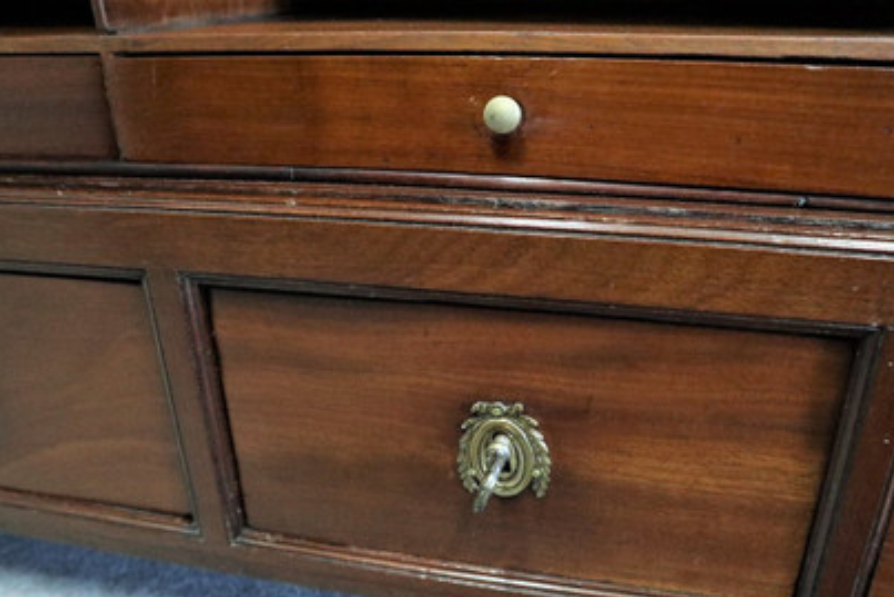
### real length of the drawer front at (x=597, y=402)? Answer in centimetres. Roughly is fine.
I make the drawer front at (x=597, y=402) about 31 cm.

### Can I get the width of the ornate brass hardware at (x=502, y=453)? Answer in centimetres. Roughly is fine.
Looks like 5 cm.

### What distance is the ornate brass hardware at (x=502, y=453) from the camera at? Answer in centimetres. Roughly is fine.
The depth is 57 cm.

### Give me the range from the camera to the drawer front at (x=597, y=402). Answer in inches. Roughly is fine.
22 in or so.

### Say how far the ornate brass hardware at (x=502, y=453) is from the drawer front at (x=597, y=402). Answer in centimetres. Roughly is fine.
Around 6 cm.

